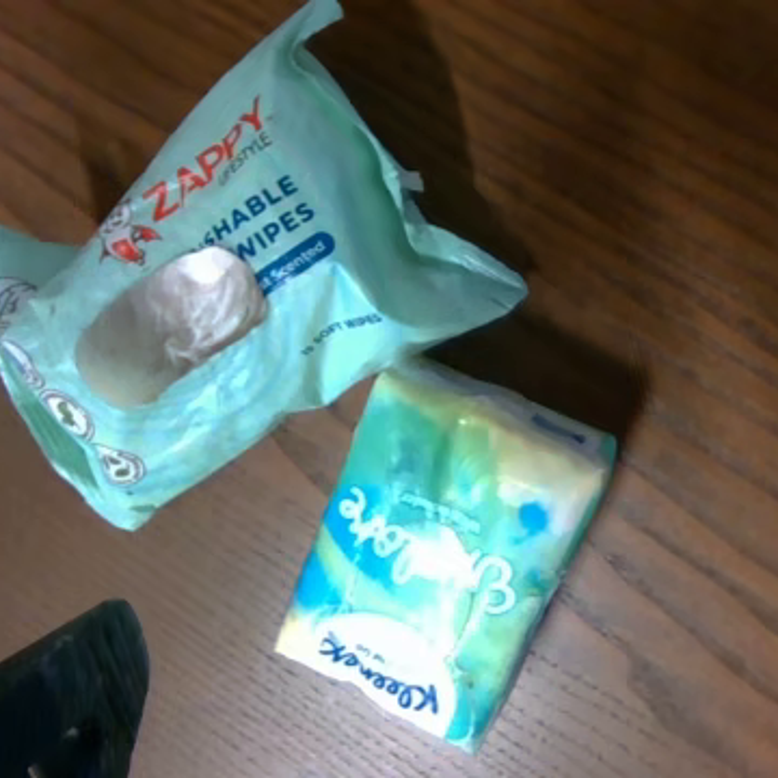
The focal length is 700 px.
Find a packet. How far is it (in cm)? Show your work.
Position in the image: (264, 273)
Opposite edges: (157, 156), (306, 407)
Size in the image = √((306 - 157)² + (407 - 156)²) = 292 px
Physical size ≈ 6.0 cm
Distance = focal length · physical size / size in the image = 700 · 6.0 / 292 = 14.4 cm
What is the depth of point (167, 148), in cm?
14.2
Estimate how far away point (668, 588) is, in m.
0.163
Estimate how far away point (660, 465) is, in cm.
15.9
